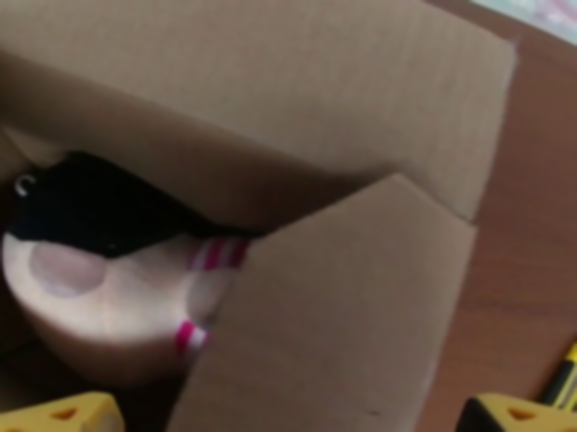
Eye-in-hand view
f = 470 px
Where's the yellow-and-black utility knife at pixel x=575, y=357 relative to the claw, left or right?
right
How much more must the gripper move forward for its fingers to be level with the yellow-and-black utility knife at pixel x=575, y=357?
0.137m
